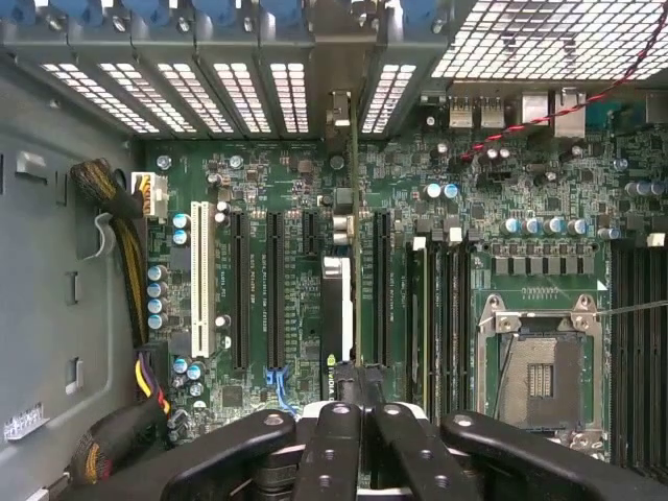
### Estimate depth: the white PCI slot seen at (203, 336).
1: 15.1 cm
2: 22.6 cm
2

